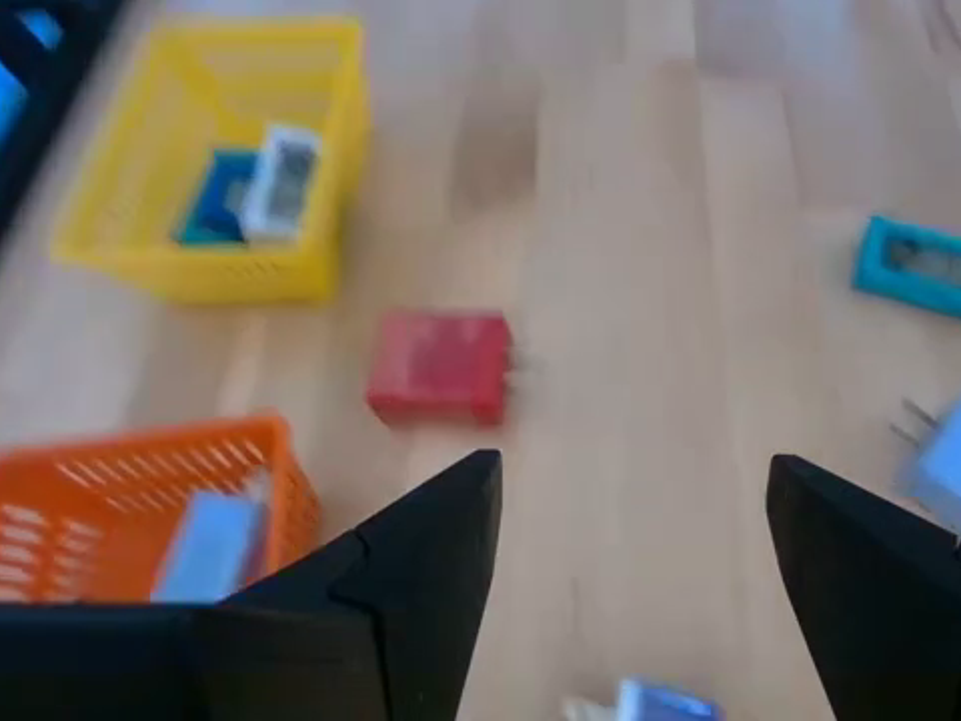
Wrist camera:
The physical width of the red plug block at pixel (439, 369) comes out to 5.7 centimetres.
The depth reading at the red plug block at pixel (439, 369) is 27.5 centimetres.
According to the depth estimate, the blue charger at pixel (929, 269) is 30.4 centimetres from the camera.
